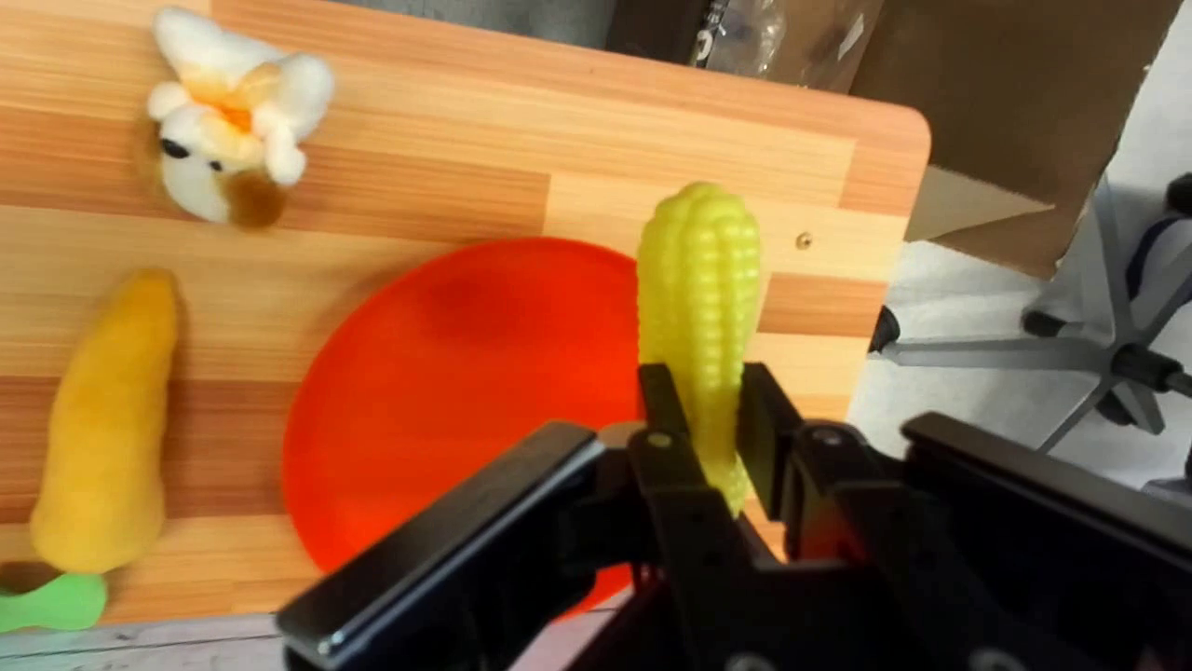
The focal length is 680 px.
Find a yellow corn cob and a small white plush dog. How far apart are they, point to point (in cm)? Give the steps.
Yellow corn cob: at (701, 240), depth ≈ 16.0 cm
Small white plush dog: at (242, 108), depth ≈ 20.9 cm
Gap in the image plane ≈ 14.1 cm
Depth gap = 20.9 − 16.0 = 4.9 cm
Straight-line distance = √(gap in the image plane² + depth gap²) = √(14.1² + 4.9²) = 14.9 cm
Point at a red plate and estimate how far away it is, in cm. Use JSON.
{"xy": [486, 350], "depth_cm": 28.0}
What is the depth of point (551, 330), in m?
0.283
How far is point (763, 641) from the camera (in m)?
0.077
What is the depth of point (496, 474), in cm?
11.5
